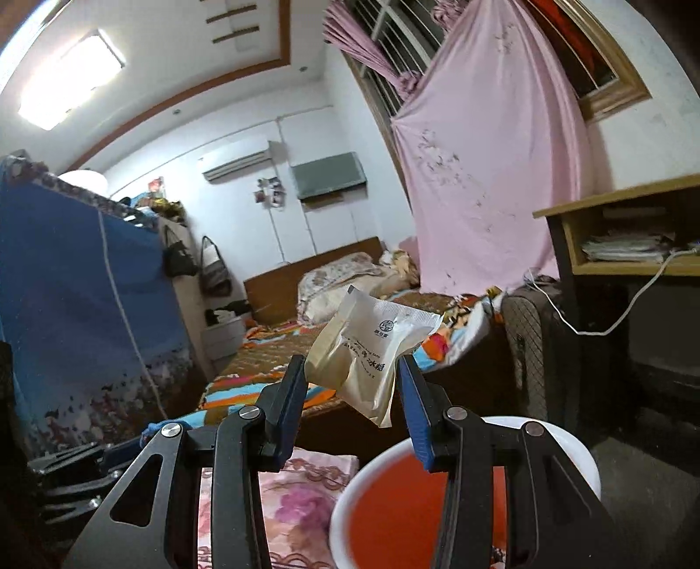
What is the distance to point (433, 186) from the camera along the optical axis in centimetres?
147.2

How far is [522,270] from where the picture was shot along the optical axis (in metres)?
0.959

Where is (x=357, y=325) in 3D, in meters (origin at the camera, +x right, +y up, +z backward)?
(0.005, -0.016, -0.129)

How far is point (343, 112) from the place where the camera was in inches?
96.89

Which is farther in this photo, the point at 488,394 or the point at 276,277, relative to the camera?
the point at 276,277

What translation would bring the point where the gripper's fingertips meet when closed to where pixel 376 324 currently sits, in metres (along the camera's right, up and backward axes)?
(0.013, 0.021, -0.001)

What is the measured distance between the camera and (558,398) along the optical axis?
51.8cm

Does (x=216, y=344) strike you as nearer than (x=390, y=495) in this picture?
No

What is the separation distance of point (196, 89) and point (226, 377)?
305.9cm

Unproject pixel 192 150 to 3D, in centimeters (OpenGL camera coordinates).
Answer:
(-180.2, 165.3, -245.4)

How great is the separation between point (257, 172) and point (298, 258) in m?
1.051

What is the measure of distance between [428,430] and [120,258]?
5.676 feet

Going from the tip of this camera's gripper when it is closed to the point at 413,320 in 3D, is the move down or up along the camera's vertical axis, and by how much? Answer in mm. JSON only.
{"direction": "up", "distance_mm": 23}

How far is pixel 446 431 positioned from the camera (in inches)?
2.80

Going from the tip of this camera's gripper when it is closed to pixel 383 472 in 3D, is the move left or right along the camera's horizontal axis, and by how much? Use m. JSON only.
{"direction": "right", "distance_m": 0.044}

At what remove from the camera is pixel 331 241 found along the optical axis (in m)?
2.712

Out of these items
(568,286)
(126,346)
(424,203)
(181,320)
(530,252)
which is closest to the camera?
(568,286)

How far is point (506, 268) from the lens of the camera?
1066 millimetres

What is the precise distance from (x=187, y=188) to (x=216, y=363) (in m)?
1.926

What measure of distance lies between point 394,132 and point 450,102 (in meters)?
0.739

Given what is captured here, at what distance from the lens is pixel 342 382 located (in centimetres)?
11.3

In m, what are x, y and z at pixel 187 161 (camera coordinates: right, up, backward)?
(-1.846, 1.510, -2.454)

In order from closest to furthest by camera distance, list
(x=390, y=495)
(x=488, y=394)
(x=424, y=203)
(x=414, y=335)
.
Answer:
(x=414, y=335) → (x=390, y=495) → (x=488, y=394) → (x=424, y=203)

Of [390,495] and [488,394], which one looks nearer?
[390,495]

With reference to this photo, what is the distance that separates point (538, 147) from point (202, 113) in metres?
3.447

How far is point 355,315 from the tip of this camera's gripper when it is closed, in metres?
0.026

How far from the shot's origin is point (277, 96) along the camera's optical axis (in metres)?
2.560
